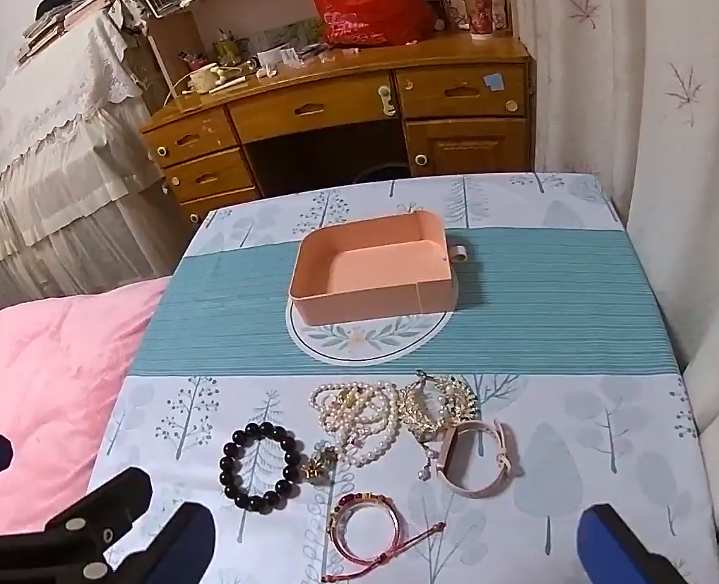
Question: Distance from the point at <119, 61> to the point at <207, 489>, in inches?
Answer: Roughly 57.7 inches

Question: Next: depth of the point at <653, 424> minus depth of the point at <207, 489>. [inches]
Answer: Roughly -2.5 inches

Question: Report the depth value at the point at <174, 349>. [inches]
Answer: Roughly 20.8 inches

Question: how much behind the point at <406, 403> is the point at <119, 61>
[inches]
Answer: Roughly 30.8 inches

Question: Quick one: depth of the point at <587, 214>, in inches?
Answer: Roughly 20.9 inches

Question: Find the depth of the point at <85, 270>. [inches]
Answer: Roughly 62.2 inches

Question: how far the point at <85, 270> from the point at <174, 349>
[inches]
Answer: Roughly 55.7 inches

